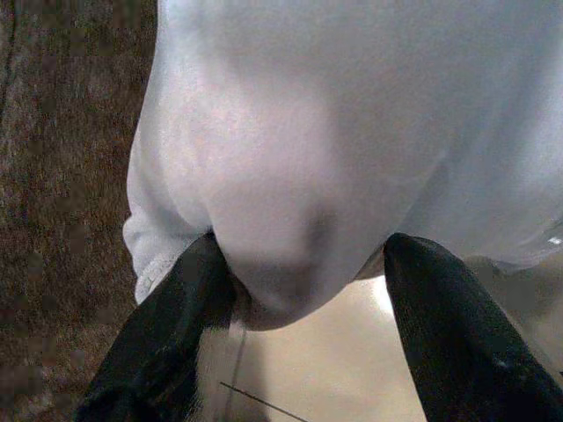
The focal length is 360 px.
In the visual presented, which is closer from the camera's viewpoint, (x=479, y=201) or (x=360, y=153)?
(x=360, y=153)

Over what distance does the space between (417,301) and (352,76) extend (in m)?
0.049

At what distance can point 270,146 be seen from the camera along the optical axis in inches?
2.66

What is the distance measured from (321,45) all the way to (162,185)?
0.051 metres

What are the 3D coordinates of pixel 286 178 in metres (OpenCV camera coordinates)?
(0.000, -0.006, 0.070)

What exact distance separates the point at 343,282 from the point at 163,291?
4.3 centimetres

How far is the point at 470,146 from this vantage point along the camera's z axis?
86 mm

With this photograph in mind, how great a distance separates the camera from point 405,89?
0.067m

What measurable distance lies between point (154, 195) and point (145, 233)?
0.017 m

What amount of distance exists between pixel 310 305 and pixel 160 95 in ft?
0.201

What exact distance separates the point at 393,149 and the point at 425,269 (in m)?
0.027

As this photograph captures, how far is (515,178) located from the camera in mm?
107

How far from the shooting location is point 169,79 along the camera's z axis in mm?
76

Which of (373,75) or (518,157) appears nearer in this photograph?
(373,75)

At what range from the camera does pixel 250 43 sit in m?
0.064

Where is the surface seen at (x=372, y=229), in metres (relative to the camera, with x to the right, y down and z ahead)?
(0.020, 0.004, 0.082)

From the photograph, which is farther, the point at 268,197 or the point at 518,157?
the point at 518,157

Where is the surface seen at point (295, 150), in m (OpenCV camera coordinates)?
(0.002, -0.012, 0.068)

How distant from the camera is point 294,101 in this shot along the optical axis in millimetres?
66

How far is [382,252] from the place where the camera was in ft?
0.288

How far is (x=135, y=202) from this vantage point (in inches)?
4.08
